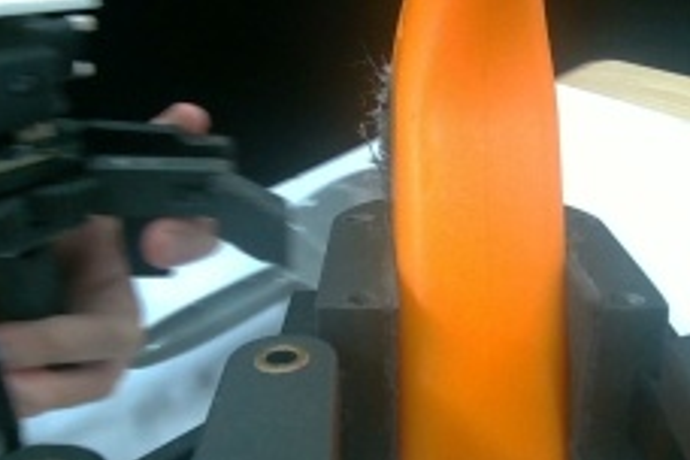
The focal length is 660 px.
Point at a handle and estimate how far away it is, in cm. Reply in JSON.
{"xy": [476, 276], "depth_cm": 8.2}
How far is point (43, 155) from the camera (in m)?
0.217
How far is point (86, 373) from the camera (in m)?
0.240
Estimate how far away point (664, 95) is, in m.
0.572
